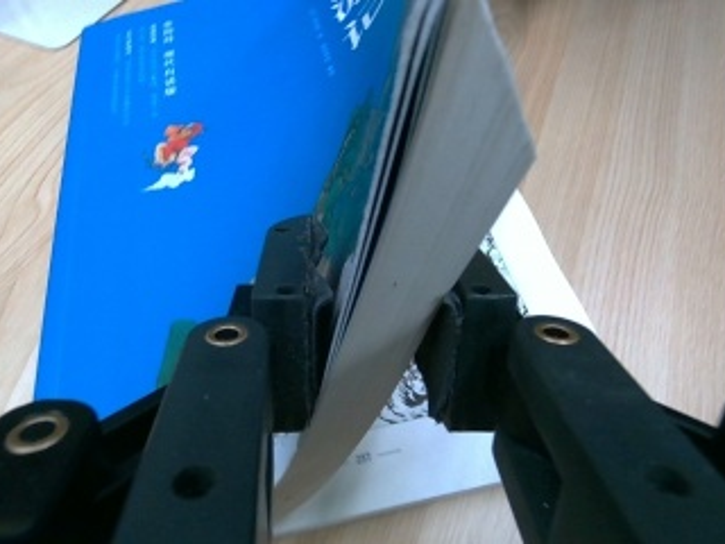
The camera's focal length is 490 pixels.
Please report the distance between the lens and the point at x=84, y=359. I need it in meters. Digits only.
0.158
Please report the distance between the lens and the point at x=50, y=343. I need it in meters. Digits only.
0.163
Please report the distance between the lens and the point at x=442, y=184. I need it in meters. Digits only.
0.070
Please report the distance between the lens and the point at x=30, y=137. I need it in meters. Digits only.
0.235
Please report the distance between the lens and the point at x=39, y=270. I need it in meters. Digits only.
0.191
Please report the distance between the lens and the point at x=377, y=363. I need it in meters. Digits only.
0.086
